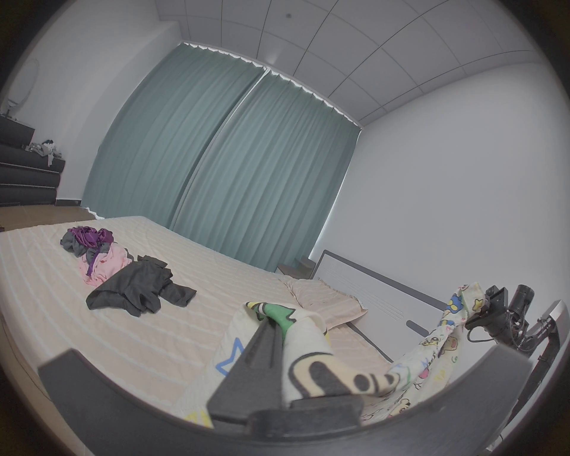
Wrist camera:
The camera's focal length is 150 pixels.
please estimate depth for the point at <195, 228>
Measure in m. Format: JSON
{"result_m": 1.63}
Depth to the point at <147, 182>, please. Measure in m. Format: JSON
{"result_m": 1.41}
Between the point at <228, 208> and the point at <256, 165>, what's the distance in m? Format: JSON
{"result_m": 0.61}
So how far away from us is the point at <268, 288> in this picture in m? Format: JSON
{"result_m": 1.14}
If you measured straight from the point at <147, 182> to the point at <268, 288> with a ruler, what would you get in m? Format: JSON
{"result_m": 1.84}
